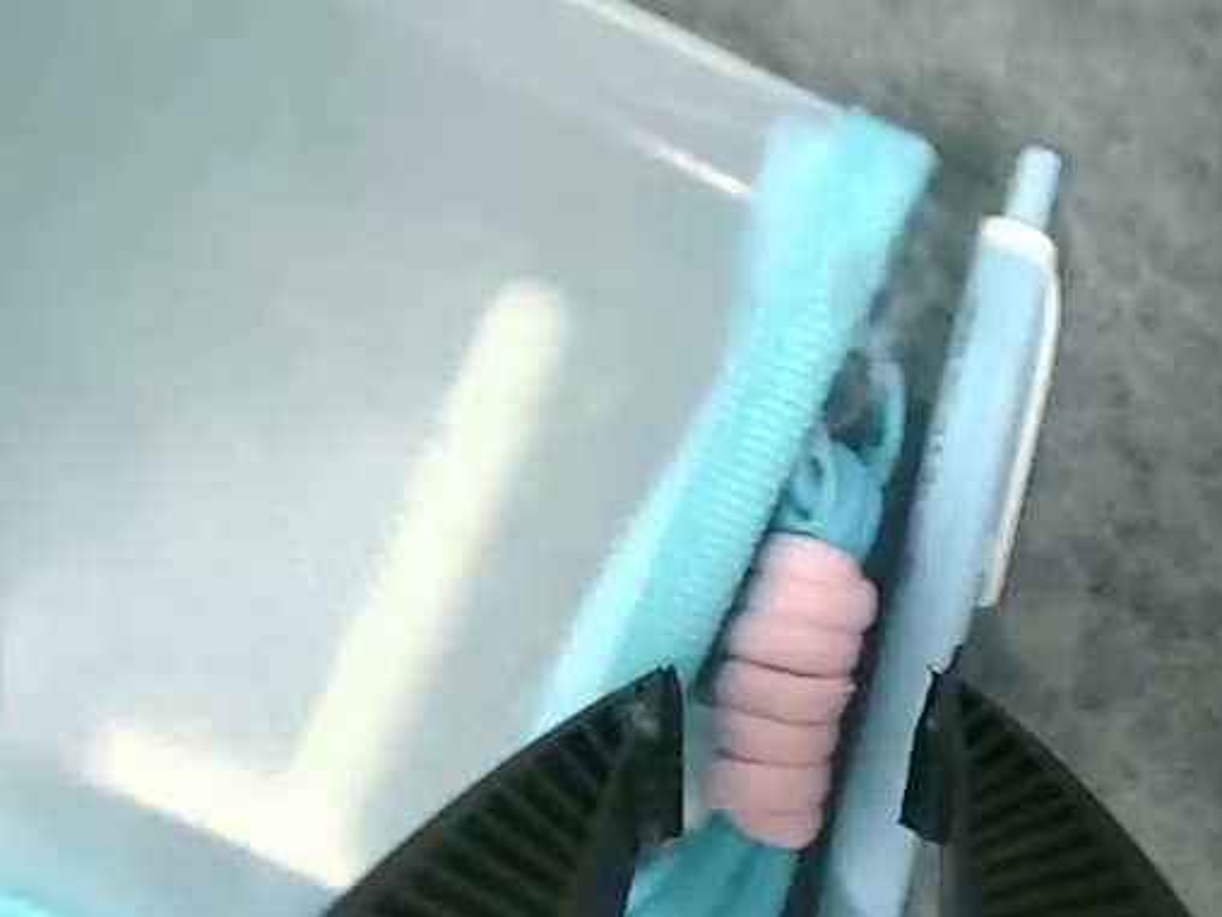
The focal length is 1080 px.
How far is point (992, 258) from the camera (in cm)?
14.0
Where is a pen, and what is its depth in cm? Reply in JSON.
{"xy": [992, 419], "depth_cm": 14.1}
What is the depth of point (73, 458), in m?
0.141
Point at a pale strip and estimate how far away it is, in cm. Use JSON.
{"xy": [436, 516], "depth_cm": 14.3}
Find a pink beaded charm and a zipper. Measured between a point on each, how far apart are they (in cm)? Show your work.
Pink beaded charm: at (790, 684), depth ≈ 13.5 cm
Zipper: at (790, 371), depth ≈ 13.0 cm
Offset in the image plane ≈ 3.8 cm
Depth offset = 13.5 - 13.0 = 0.5 cm
Distance = √(offset in the image plane² + depth offset²) = √(3.8² + 0.5²) = 3.8 cm
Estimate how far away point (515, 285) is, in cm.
14.3
